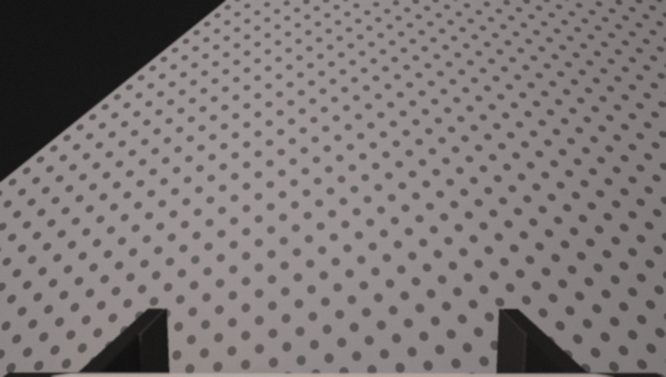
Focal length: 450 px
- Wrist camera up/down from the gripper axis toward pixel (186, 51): up
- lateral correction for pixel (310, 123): left
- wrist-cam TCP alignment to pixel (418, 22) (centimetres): right 5; up 13
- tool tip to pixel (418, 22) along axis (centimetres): 16
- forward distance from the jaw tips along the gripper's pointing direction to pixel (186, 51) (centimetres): 15
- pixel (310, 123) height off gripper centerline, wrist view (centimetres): up 7
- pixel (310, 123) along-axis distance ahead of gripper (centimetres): 12
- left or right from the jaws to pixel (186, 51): left
